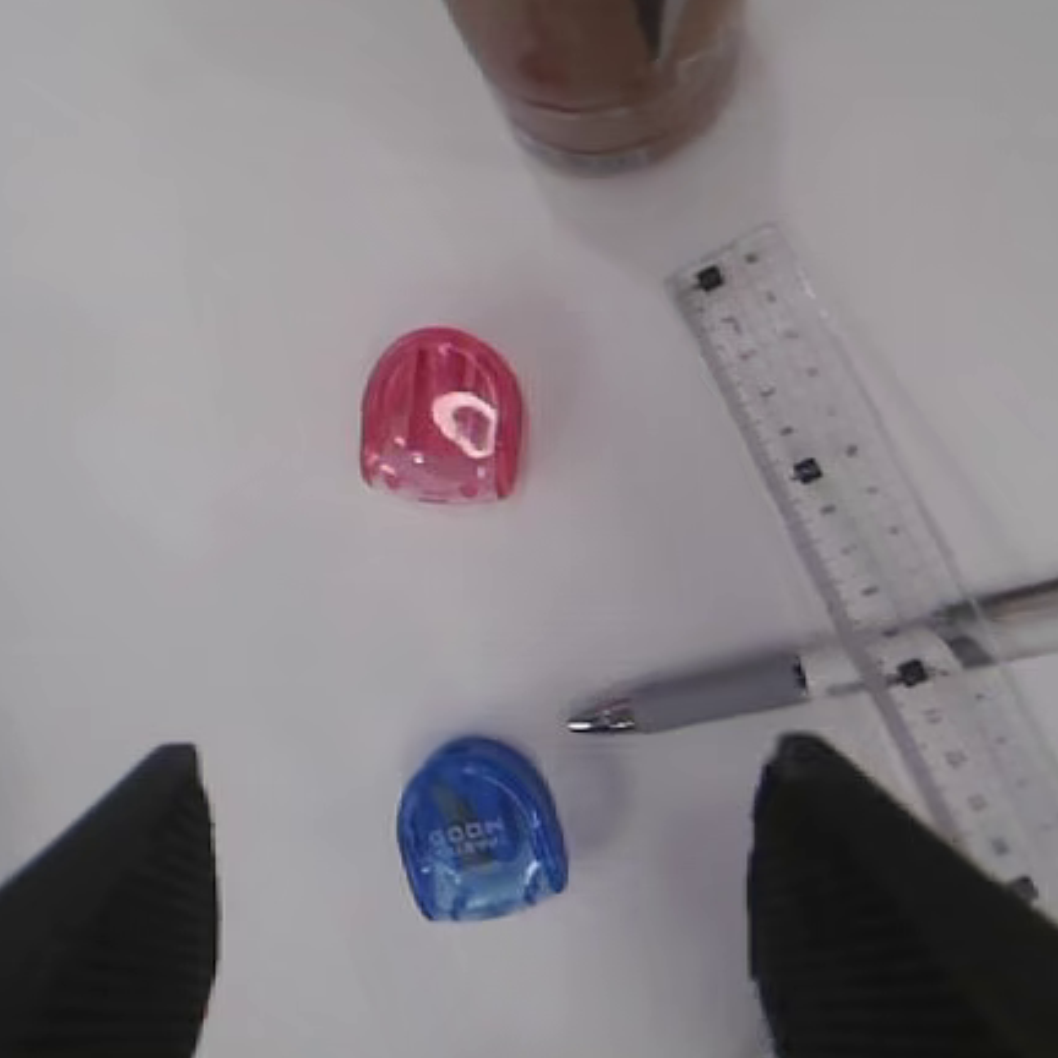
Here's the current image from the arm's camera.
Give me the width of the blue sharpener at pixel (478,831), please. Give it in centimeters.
About 3.8 cm
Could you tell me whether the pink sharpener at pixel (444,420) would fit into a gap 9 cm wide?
Yep
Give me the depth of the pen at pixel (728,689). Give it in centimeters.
About 27.8 cm
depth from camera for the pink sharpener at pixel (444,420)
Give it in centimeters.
About 27.8 cm
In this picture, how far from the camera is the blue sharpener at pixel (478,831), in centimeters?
About 28.0 cm
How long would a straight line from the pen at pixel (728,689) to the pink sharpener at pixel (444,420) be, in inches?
About 3.6 in
